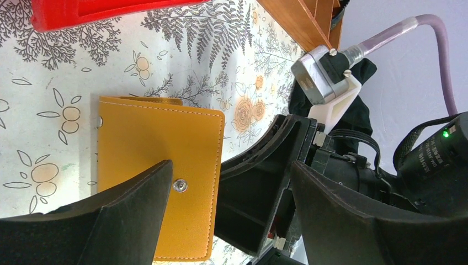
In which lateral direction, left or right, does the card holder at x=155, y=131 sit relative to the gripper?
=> left
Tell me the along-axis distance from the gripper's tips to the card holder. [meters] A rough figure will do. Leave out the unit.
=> 0.01
